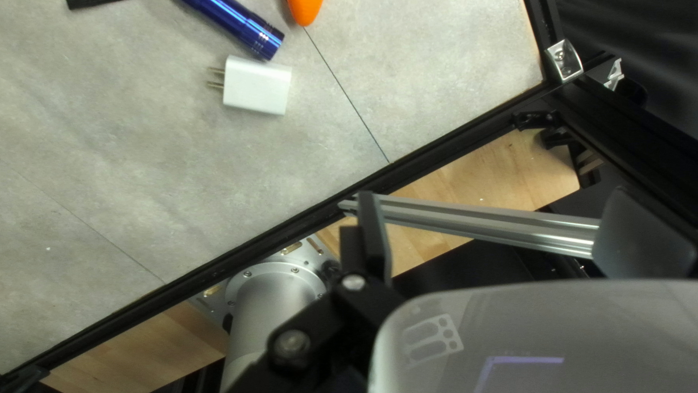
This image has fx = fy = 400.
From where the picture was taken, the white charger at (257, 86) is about 32.5 cm away.
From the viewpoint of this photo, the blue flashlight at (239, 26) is 30.4 cm away.
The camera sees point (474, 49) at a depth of 34.8 cm.
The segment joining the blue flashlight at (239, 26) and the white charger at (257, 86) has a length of 4.5 cm.
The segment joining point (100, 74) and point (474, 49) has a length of 31.8 cm.
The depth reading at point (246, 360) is 37.4 cm.
